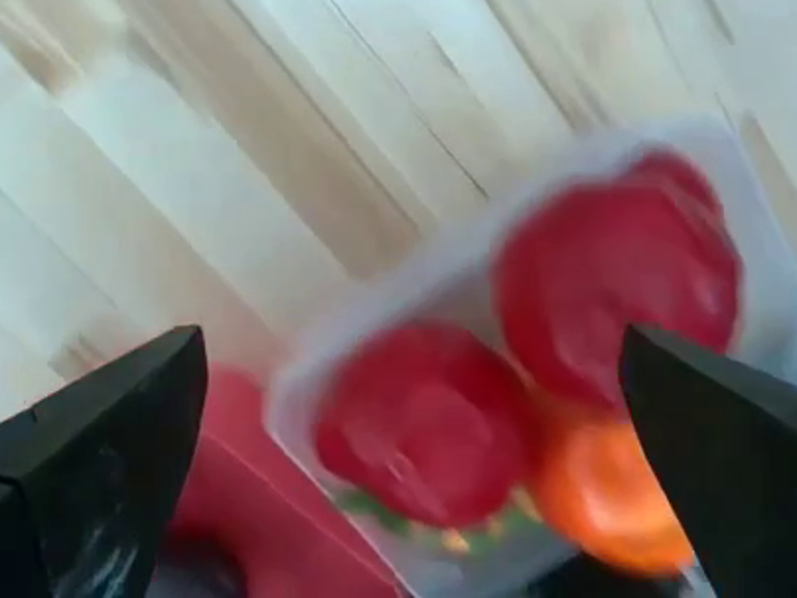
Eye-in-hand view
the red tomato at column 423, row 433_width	0.069m
